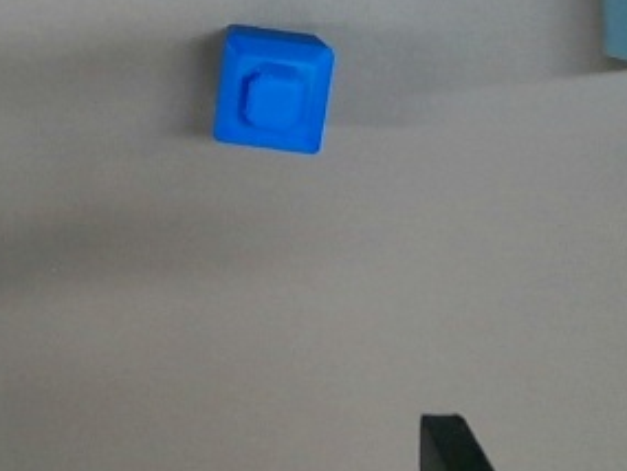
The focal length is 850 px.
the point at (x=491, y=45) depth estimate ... 16.6 inches
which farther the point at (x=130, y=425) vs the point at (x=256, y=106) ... The point at (x=130, y=425)
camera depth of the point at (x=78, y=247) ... 17.1 inches
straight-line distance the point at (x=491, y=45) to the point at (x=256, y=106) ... 5.6 inches
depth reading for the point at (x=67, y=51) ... 15.9 inches
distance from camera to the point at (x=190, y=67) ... 16.2 inches
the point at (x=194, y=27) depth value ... 16.0 inches
